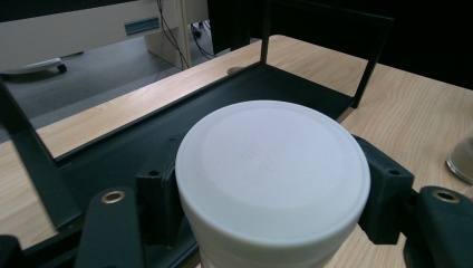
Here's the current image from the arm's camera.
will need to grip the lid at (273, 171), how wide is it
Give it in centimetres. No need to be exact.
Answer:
About 5 cm.
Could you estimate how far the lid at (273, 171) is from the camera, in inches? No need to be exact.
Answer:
Close to 3 in.
